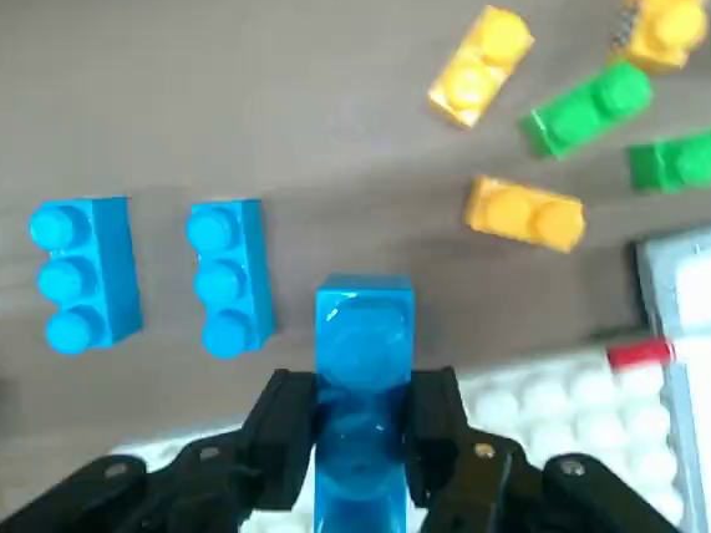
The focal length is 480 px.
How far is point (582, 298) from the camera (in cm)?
33.4
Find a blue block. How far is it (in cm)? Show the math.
Location: (87, 277)
Opposite edges: (76, 199), (95, 347)
Size in the image = sqrt((95 - 76)**2 + (347 - 199)**2) = 149 px
True size ~ 9.2 cm
Distance = focal length * true size / size in the image = 480 * 9.2 / 149 = 29.6 cm
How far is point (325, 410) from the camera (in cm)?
12.9
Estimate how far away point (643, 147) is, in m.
0.30
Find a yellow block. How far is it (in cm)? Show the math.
Location: (497, 41)
Opposite edges: (446, 112), (516, 15)
Size in the image = sqrt((516 - 446)**2 + (112 - 15)**2) = 120 px
True size ~ 6.3 cm
Distance = focal length * true size / size in the image = 480 * 6.3 / 120 = 25.2 cm
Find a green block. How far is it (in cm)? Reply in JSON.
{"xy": [563, 125], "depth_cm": 26.6}
